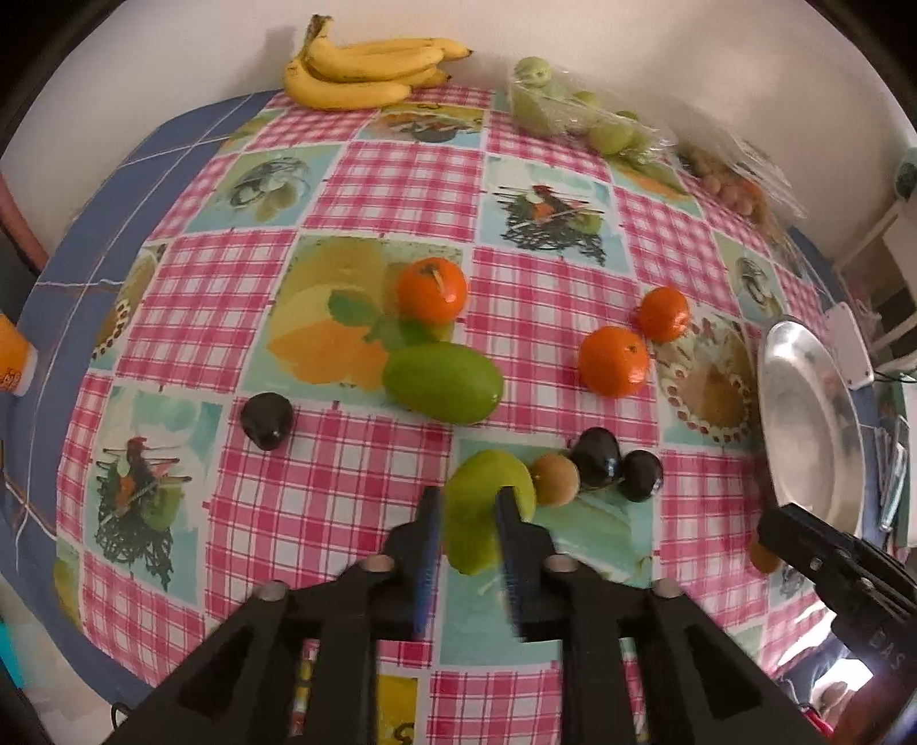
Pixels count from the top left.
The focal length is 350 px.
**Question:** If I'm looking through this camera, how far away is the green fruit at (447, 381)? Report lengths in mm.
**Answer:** From where the picture was taken, the green fruit at (447, 381) is about 148 mm away.

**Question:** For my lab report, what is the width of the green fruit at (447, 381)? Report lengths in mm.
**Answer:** From the image, the width of the green fruit at (447, 381) is estimated at 34 mm.

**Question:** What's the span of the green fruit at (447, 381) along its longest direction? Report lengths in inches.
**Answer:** Along its longest axis, the green fruit at (447, 381) measures 2.1 in.

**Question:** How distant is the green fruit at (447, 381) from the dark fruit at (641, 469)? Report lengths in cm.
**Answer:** From the dark fruit at (641, 469) to the green fruit at (447, 381) it is 10.7 cm.

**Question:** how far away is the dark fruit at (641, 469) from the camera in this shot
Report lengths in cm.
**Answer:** Seen from the camera, the dark fruit at (641, 469) lies at a depth of 16.1 cm.

